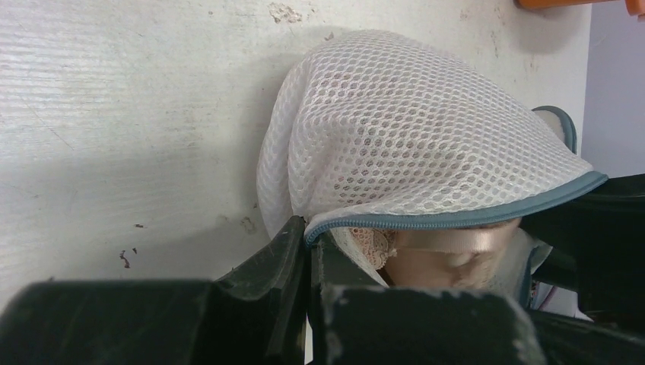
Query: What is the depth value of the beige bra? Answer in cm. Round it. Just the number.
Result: 14
